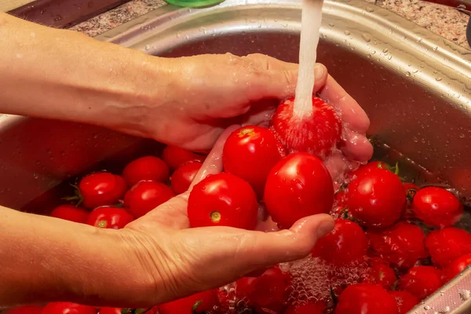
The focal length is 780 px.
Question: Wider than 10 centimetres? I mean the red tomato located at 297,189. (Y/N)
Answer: N

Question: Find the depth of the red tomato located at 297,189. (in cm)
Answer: about 47.7 centimetres

